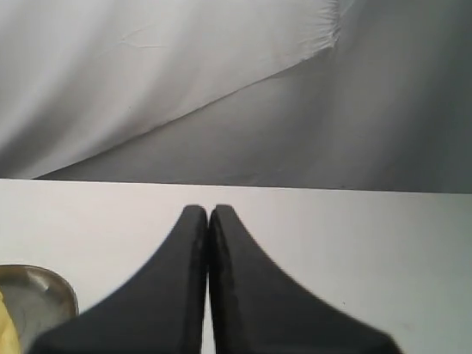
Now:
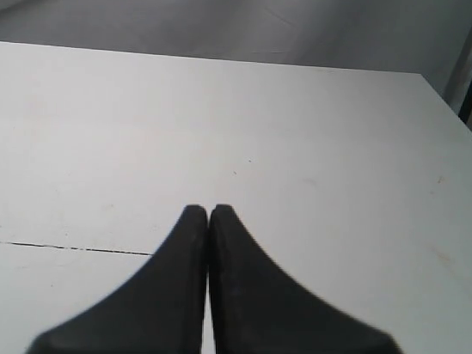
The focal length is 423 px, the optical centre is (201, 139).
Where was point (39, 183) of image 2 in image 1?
hidden
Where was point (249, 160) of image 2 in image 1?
[342, 304]
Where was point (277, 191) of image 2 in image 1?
hidden
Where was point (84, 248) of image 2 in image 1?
out of view
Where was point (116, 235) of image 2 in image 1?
out of view
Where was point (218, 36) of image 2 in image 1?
[301, 156]
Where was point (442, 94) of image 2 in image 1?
out of view
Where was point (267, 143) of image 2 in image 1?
[358, 285]
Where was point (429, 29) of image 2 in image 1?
out of view
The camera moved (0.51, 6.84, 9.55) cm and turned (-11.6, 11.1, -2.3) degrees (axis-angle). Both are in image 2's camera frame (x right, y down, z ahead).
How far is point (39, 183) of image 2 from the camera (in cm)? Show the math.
Same point in image 1: hidden, so can't triangulate
Depth by eye ≈ 40.0 cm
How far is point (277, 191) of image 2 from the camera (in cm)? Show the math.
Same point in image 1: hidden, so can't triangulate
Depth by eye ≈ 41.4 cm
